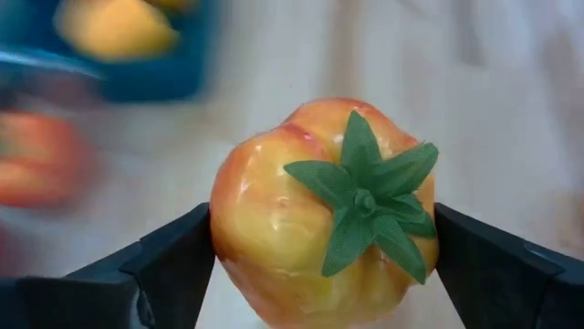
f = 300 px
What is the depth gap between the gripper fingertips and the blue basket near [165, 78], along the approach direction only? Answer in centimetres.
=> 18.4
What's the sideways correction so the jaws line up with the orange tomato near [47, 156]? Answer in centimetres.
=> 20.4 left
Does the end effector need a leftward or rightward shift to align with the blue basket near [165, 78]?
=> left
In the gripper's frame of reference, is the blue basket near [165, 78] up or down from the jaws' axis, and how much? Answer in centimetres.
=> 4.0 up
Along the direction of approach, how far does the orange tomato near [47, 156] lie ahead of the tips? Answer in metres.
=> 0.121
